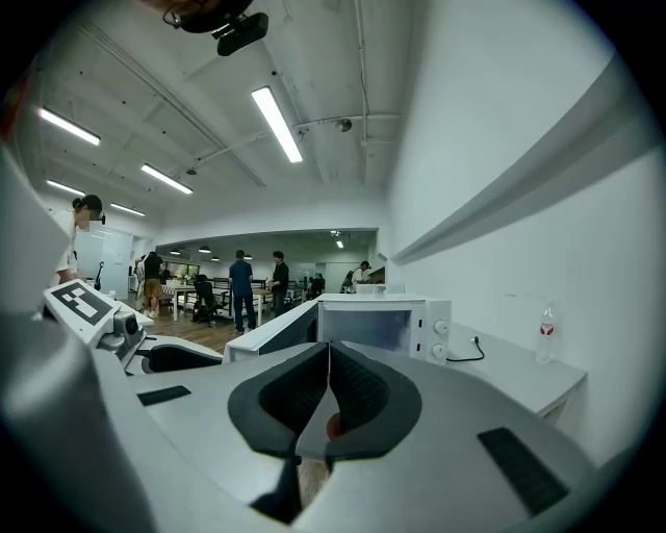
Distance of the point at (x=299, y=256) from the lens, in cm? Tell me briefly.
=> The point at (x=299, y=256) lies at roughly 531.4 centimeters from the camera.
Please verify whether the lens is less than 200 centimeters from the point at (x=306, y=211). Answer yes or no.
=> No.
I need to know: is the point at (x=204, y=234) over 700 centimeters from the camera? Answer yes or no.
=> No.
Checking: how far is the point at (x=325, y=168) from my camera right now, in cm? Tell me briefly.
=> Measured from the camera, the point at (x=325, y=168) is 274.1 centimeters away.
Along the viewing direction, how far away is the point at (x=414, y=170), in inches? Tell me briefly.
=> The distance from the camera to the point at (x=414, y=170) is 53.4 inches.
